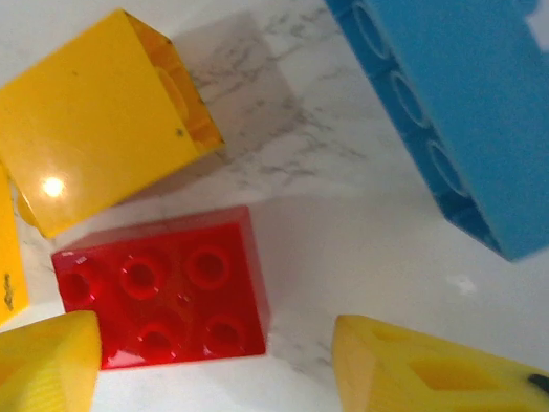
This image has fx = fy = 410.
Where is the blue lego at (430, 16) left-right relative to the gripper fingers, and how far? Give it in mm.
34 millimeters to the right

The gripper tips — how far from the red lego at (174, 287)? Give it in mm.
15 millimeters

